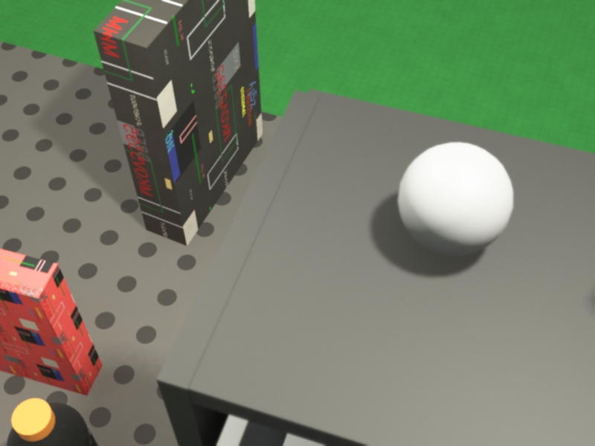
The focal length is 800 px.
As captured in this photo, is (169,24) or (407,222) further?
(169,24)

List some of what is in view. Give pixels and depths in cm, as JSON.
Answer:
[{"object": "box", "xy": [182, 102], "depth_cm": 76.7}, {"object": "ball", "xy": [455, 199], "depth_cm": 28.2}]

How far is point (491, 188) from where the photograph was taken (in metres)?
0.285

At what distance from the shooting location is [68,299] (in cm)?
69.8

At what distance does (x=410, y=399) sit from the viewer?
0.277 m

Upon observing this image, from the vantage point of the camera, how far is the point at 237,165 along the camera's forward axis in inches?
37.82

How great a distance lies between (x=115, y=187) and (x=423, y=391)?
730 millimetres

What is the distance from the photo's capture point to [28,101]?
104.3cm

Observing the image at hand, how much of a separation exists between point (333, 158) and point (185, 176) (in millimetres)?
505

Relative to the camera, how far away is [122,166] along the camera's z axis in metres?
0.973

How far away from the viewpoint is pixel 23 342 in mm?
729

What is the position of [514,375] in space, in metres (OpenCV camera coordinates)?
(0.077, 0.054, 0.283)

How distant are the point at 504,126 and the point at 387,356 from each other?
1987mm

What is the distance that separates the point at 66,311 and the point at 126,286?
0.556ft

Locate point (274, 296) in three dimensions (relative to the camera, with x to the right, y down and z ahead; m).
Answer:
(-0.009, 0.028, 0.303)

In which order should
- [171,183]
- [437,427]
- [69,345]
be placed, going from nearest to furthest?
[437,427] → [69,345] → [171,183]

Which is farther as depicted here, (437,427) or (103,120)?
(103,120)

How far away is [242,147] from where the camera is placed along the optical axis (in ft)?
3.137
